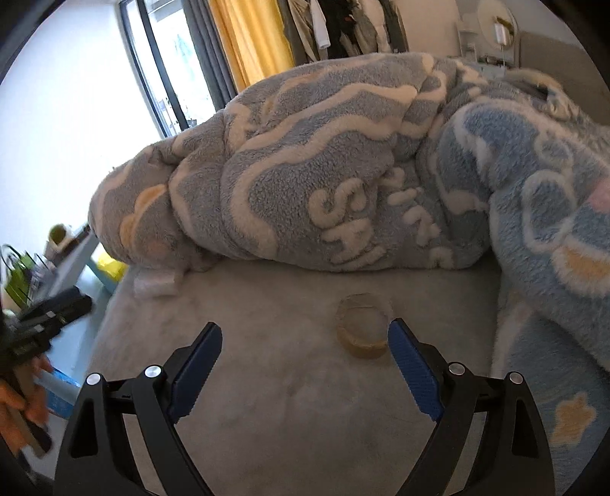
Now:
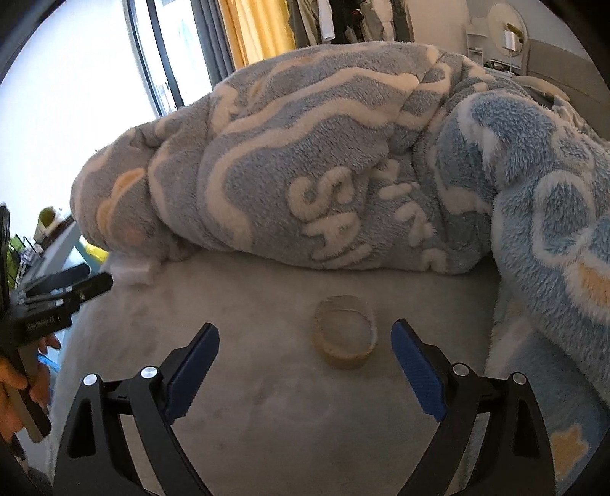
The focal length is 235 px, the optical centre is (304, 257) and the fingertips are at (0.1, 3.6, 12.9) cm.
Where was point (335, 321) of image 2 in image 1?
[355, 317]
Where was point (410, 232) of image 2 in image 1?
[417, 233]
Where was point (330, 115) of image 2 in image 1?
[340, 131]
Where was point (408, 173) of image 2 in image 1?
[412, 179]
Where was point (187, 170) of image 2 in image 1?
[209, 186]
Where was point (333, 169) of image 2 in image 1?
[346, 181]
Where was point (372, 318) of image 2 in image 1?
[388, 313]
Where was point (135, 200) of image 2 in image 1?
[158, 215]
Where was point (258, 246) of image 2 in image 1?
[282, 253]
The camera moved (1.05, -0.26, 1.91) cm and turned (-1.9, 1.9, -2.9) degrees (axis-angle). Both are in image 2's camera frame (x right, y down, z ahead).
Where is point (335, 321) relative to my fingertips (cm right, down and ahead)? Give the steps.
Match in image 1: (355, 317)
Lens distortion: small
With the camera's turn undone = (355, 317) rotated by (1.9, -1.9, 2.9) degrees = (344, 311)
Parallax in y = 311 - 321 = -10 px
Pixels from centre = 311 - 257 = 54 px
Depth = (focal length · move down - pixels from centre · move ahead) / parallax = (235 · (-0.26) - 54 · 1.91) / (-10) = (-61.1 - 103.14) / (-10) = -164.24 / (-10) = 16.4 cm
Right of the camera ≈ 2.3 cm
Down from the camera ≈ 4.6 cm
From the fingertips = (right, down, depth) - fingertips = (2.3, 4.6, 16.4) - (0.1, 3.6, 12.9) = (2.2, 1.0, 3.5) cm
Is that point where the fingertips would close? no
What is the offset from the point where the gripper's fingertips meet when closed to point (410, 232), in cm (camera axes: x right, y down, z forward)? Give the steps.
Match in image 1: (417, 233)
Lens distortion: small
With the camera's turn undone = (417, 233) rotated by (1.9, -1.9, 2.9) degrees = (409, 231)
Parallax in x = 409 - 410 = -1 px, too small to triangulate
Depth by eye ≈ 17.1 cm
Right of the camera ≈ 8.3 cm
Down from the camera ≈ -2.0 cm
From the fingertips = (right, down, depth) - fingertips = (8.3, -2.0, 17.1) - (0.1, 3.6, 12.9) = (8.2, -5.6, 4.2) cm
Is that point where the fingertips would close? no
